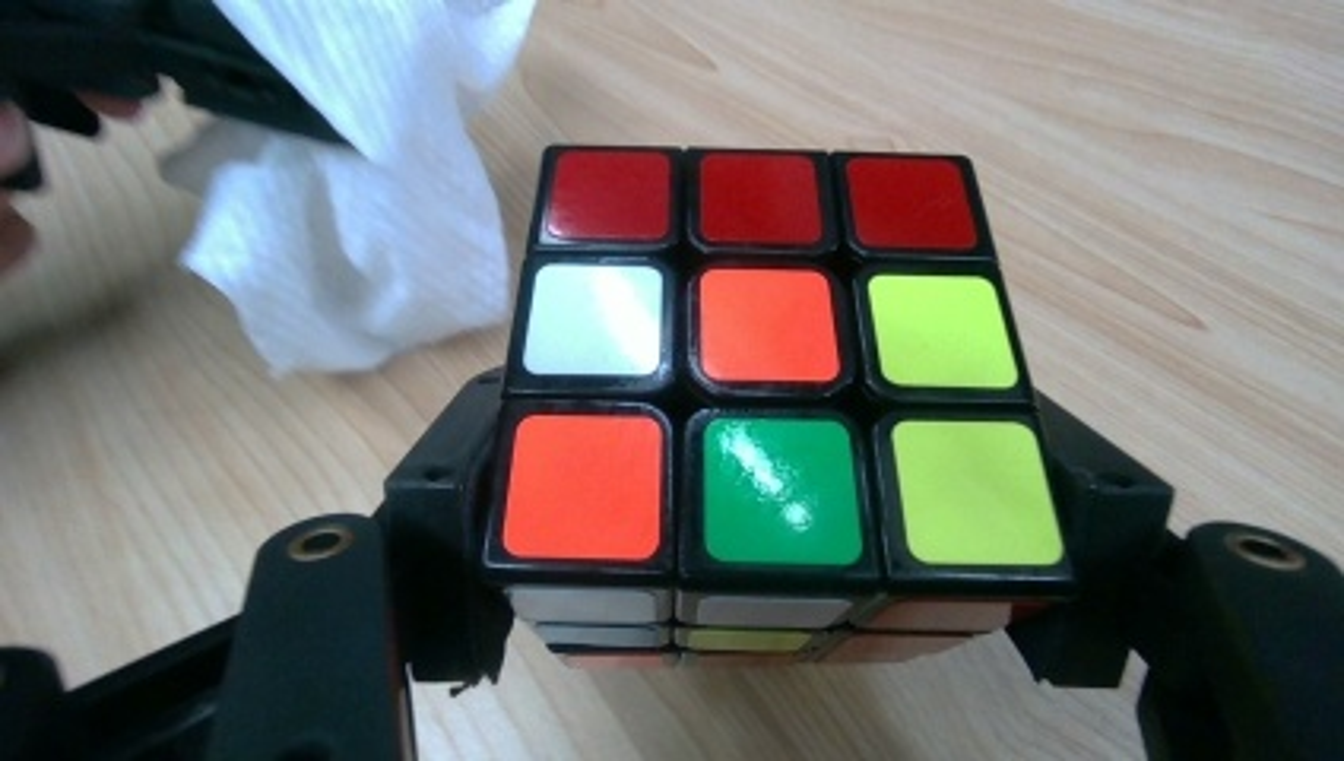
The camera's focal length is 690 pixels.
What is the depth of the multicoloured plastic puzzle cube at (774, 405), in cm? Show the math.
Real span ≈ 4.8 cm
Edges: (505, 405), (1031, 405)
Span in the image = 1031 - 505 = 526 px
Distance from the camera = focal length × real span / span in the image = 690 × 4.8 / 526 = 6.3 cm
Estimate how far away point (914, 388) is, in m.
0.063
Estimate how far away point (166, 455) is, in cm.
18.7
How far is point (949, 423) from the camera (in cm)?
6.1
